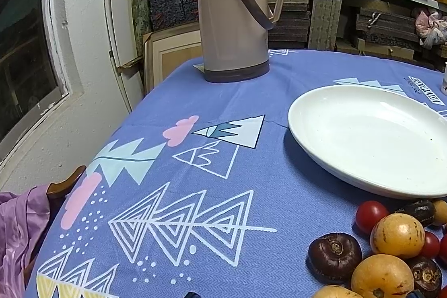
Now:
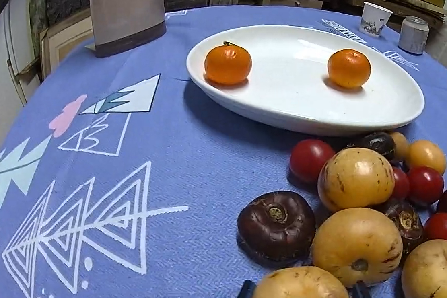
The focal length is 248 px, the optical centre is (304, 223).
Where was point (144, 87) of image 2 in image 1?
[250, 125]
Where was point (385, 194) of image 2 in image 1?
[413, 249]
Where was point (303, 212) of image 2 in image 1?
[354, 251]
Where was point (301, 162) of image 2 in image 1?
[363, 216]
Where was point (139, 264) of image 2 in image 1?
[233, 259]
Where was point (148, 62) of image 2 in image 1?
[254, 100]
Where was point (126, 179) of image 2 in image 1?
[232, 199]
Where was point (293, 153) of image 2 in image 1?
[359, 209]
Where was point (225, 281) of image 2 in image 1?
[291, 284]
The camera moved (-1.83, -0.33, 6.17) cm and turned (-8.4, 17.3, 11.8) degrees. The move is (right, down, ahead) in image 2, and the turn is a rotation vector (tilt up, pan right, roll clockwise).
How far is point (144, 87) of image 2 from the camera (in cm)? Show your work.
Match in image 1: (250, 125)
Lens distortion: too large to triangulate
Estimated depth ~ 20.7 cm
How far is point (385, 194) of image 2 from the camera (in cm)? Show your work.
Match in image 1: (413, 249)
Lens distortion: too large to triangulate
Estimated depth ~ 12.8 cm
